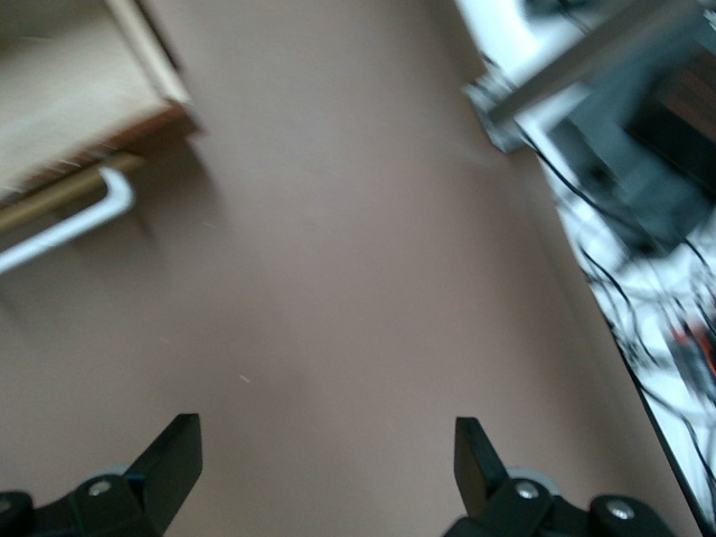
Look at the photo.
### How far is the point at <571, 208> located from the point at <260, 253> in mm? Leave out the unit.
365

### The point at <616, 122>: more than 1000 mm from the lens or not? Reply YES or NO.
NO.

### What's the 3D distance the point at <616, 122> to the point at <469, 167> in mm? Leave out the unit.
174

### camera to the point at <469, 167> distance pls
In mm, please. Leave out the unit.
562

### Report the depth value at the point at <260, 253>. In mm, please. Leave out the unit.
523

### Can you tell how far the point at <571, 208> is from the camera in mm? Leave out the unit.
488

